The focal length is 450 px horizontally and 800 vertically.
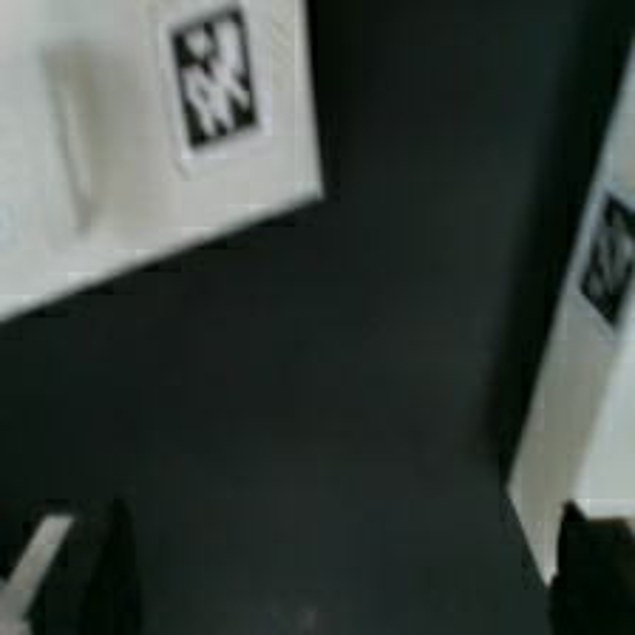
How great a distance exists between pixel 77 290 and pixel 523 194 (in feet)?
0.474

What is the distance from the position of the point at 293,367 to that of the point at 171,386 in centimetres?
4.2

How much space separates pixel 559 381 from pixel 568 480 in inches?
0.76

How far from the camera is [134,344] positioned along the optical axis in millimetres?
149

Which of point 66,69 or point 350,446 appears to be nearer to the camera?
point 66,69

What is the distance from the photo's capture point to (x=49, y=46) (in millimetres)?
117

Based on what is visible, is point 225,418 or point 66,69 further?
point 225,418

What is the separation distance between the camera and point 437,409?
162 mm

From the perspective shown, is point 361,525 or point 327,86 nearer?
point 327,86

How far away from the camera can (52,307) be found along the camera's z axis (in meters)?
0.145

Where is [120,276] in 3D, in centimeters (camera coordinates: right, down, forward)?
(-6.5, -0.7, 14.4)

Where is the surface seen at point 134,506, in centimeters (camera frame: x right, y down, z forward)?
(-6.8, 4.0, 16.3)

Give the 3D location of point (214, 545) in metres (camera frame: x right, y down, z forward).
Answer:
(-0.041, 0.049, 0.169)

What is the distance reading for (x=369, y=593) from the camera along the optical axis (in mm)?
178

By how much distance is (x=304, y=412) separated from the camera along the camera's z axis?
0.159 meters

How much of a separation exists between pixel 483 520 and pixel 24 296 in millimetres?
162

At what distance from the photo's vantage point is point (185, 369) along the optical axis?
6.01 inches

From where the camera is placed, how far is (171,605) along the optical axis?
17.4 centimetres

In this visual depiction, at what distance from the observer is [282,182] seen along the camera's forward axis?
5.05 inches

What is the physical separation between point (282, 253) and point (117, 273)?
0.172ft

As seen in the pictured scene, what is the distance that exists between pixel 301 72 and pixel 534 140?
0.247 ft
